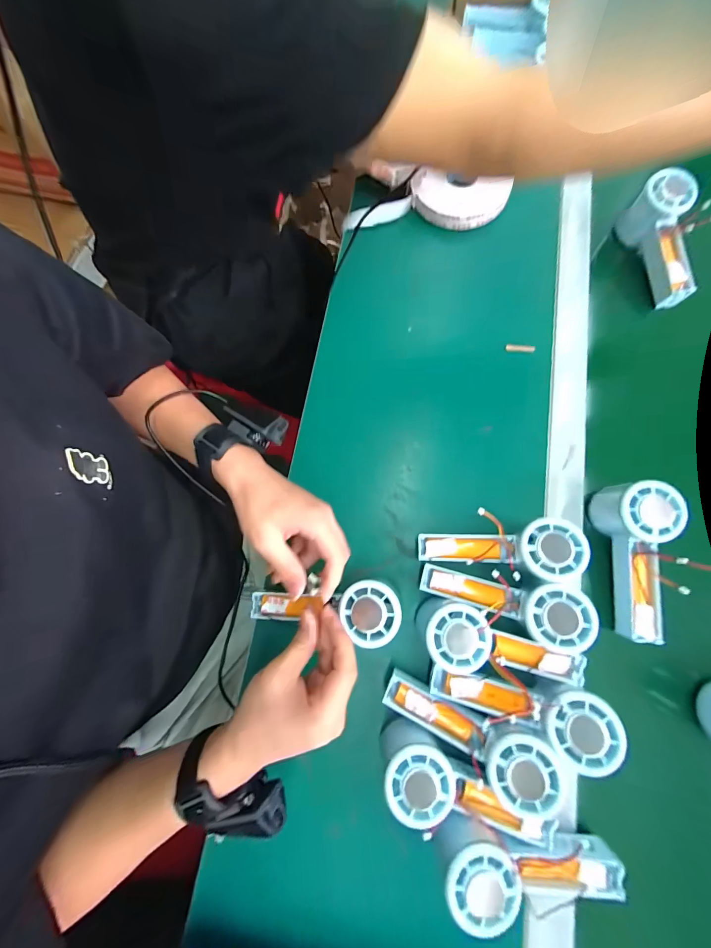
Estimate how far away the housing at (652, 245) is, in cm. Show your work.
Edges: (663, 168), (658, 310)
True size ≈ 17.9 cm
Apparent size = √((663 - 658)² + (310 - 168)²) = 142 px
Focal length ≈ 330 px
Depth = focal length · true size / apparent size = 330 · 17.9 / 142 = 41.6 cm
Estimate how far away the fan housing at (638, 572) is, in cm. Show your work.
Edges: (622, 484), (660, 645)
True size ≈ 16.9 cm
Apparent size = √((660 - 622)² + (645 - 484)²) = 165 px
Depth = focal length · true size / apparent size = 330 · 16.9 / 165 = 33.8 cm
